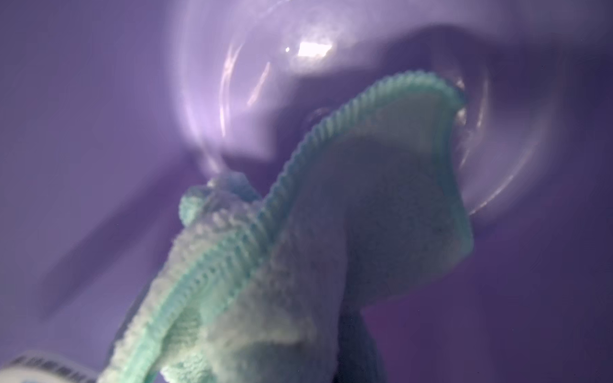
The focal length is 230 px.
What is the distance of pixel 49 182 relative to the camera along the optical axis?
0.080 metres

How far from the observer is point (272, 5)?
9.1 cm

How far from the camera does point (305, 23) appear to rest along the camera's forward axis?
9.2 cm

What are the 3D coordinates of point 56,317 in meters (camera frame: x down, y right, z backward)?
(0.049, -0.104, -0.089)

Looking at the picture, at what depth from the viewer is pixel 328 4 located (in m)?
0.089

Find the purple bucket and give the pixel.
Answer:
[95, 95]

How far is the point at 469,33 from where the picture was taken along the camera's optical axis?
3.56 inches

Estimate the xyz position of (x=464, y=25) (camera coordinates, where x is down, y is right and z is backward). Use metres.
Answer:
(-0.058, 0.059, -0.089)

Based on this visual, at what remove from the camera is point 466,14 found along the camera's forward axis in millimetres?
88

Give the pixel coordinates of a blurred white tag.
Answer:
[39, 375]

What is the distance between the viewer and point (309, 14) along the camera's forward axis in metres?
0.091

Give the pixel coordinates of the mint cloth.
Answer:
(327, 237)

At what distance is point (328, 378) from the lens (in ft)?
0.234
